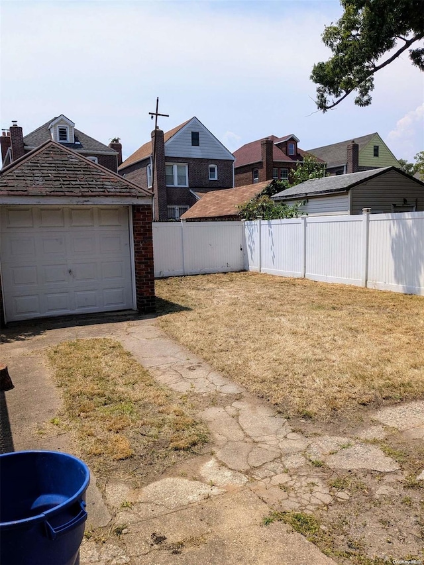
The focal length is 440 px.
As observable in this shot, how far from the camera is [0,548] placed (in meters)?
1.69

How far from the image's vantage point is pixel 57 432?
13.3 ft

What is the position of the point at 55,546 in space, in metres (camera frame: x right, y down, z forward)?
(-0.63, 1.07, 1.78)

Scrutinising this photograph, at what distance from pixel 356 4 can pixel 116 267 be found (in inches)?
383

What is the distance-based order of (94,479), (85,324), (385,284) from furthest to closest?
(385,284) → (85,324) → (94,479)

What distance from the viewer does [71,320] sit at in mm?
9188

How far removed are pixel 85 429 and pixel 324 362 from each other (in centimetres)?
315

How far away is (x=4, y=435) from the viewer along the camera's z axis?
159 inches

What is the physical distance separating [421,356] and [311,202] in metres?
13.5

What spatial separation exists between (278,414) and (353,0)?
40.2ft

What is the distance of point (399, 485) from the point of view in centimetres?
311

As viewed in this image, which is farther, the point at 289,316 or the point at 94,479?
the point at 289,316

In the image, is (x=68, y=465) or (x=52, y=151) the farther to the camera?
(x=52, y=151)

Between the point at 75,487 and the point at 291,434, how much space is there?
235 centimetres

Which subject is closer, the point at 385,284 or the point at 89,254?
the point at 89,254

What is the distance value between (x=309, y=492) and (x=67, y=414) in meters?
2.55

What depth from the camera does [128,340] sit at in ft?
24.7

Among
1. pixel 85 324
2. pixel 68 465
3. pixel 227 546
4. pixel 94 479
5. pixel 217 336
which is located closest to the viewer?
pixel 68 465

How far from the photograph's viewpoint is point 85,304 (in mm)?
9875

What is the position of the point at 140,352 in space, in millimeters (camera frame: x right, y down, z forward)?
(-1100, 1075, 6723)

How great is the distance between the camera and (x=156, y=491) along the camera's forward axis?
3.13 metres

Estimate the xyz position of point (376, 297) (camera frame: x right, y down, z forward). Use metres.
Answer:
(3.99, 0.37, 10.66)

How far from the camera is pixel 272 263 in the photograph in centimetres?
1644
